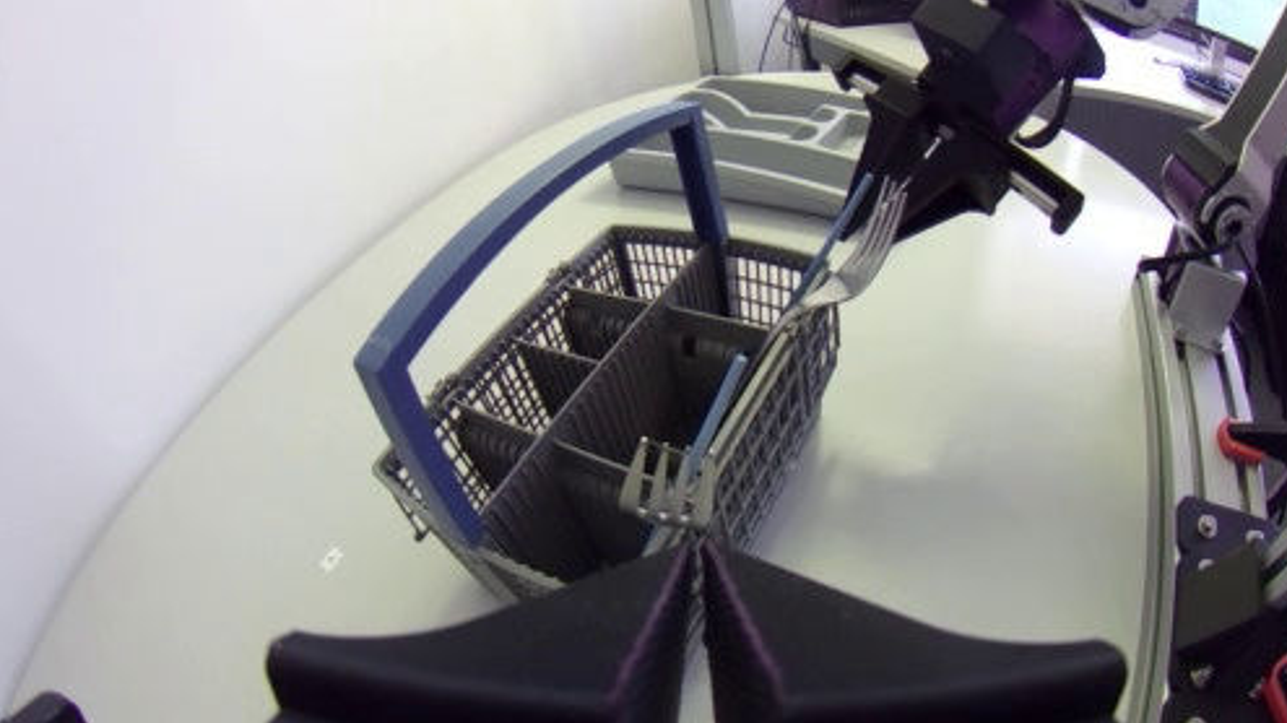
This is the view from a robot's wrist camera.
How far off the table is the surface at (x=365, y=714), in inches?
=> Approx. 10.2 inches
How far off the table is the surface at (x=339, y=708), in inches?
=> Approx. 10.3 inches
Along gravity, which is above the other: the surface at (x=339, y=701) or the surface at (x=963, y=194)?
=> The surface at (x=339, y=701)
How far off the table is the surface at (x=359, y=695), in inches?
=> Approx. 10.3 inches
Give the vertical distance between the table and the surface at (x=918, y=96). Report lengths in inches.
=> Approx. 7.9 inches
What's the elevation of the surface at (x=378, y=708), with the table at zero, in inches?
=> Approx. 10.3 inches
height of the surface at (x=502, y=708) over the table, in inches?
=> Approx. 10.3 inches
